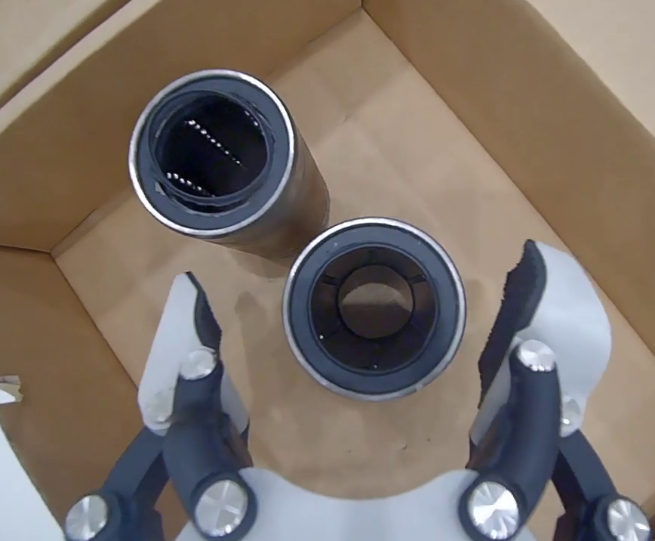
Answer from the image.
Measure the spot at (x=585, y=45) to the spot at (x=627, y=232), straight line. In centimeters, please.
7.0 centimeters
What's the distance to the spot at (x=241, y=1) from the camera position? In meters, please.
0.142 meters
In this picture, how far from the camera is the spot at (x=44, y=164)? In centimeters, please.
15.3 centimeters
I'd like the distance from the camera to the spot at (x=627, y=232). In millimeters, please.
122 millimeters
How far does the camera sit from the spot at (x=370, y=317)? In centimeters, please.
16.7 centimeters
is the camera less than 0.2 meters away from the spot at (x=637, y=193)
yes
